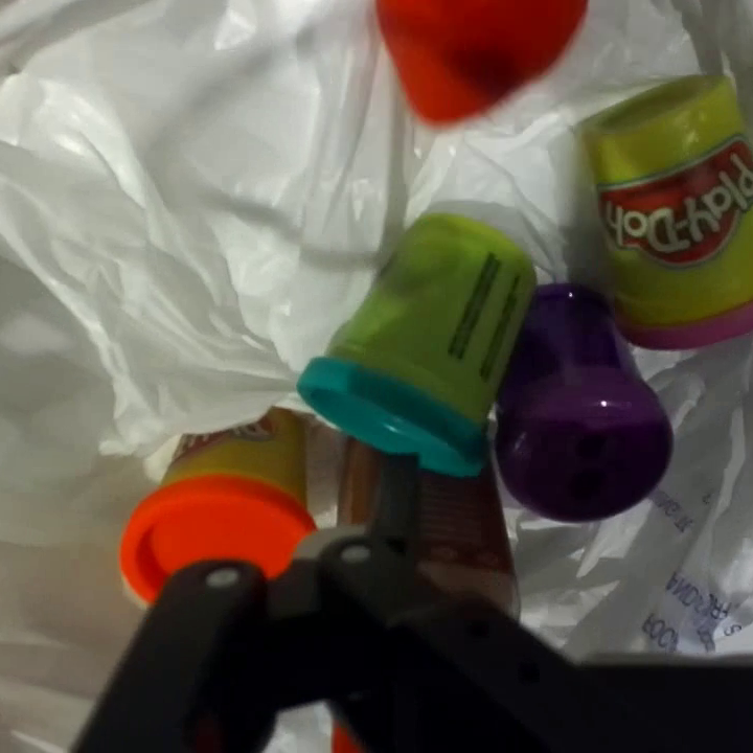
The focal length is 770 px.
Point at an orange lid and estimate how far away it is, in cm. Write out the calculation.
Pixel: (219, 524)
Opposite edges: (120, 550), (307, 512)
Apparent size = sqrt((307 - 120)^2 + (550 - 512)^2) = 191 px
Physical size ≈ 4.8 cm
Distance from the camera = focal length * physical size / apparent size = 770 * 4.8 / 191 = 19.4 cm
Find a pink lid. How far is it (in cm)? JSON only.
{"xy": [723, 324], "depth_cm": 18.7}
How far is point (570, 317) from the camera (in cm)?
21.0
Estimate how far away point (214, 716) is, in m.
0.087
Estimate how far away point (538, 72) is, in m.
0.181
